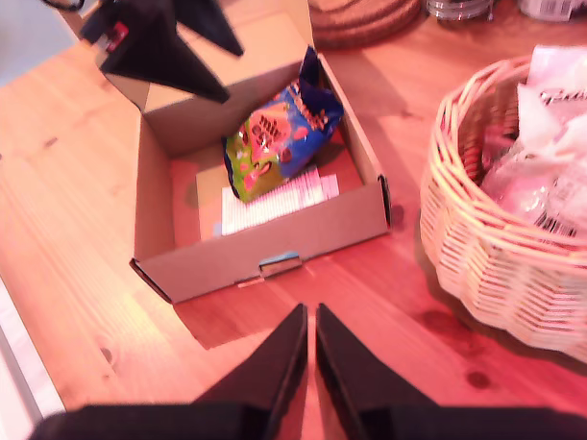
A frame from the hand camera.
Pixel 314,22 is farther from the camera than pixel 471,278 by 319 millimetres.
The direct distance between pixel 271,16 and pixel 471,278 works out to 451 millimetres.
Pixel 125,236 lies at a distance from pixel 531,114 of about 366 millimetres.
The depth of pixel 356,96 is 499 millimetres.
